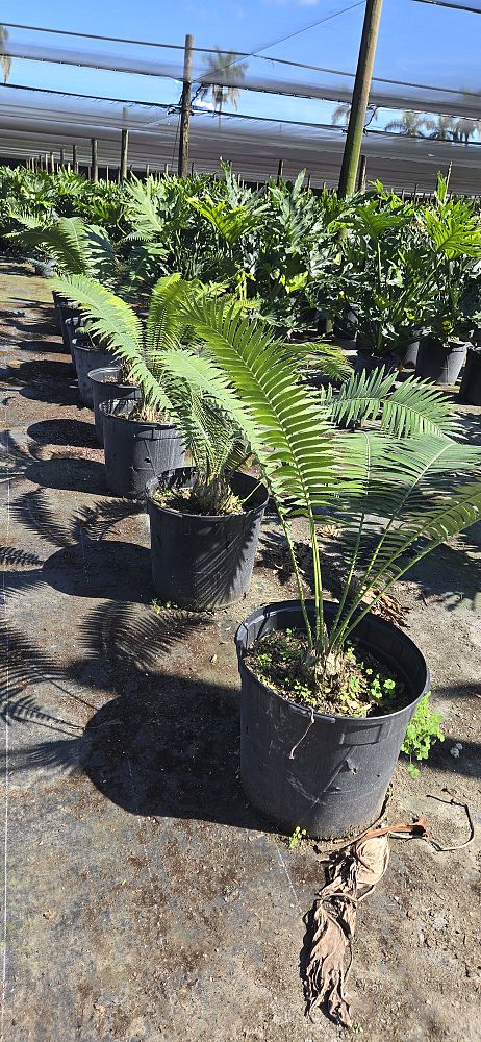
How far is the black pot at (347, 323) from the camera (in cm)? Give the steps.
Edge pixels: (350, 309), (350, 341)
Physical span ≈ 35.8 cm
Apparent span = 341 - 309 = 32 px
Focal length ≈ 690 px
Distance from the camera = focal length · physical span / apparent span = 690 · 35.8 / 32 = 771.9 cm
